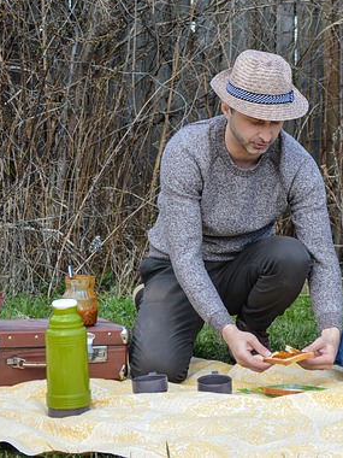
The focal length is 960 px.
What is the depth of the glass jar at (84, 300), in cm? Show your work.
Edges: (82, 274), (86, 326)
Real span across the line of sight ≈ 20.1 cm
Span in pixels = √((86 - 82)² + (326 - 274)²) = 52 px
Depth = focal length · real span / span in pixels = 960 · 20.1 / 52 = 371.1 cm
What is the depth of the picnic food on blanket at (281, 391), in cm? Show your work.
Edges: (243, 393), (320, 386)
Real span across the line of sight ≈ 27.0 cm
Span in pixels = √((320 - 243)² + (393 - 386)²) = 77 px
Depth = focal length · real span / span in pixels = 960 · 27.0 / 77 = 336.6 cm
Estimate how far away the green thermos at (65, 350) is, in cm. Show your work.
Edges: (61, 298), (69, 416)
Real span across the line of sight ≈ 37.0 cm
Span in pixels = √((69 - 61)² + (416 - 298)²) = 118 px
Depth = focal length · real span / span in pixels = 960 · 37.0 / 118 = 301.0 cm
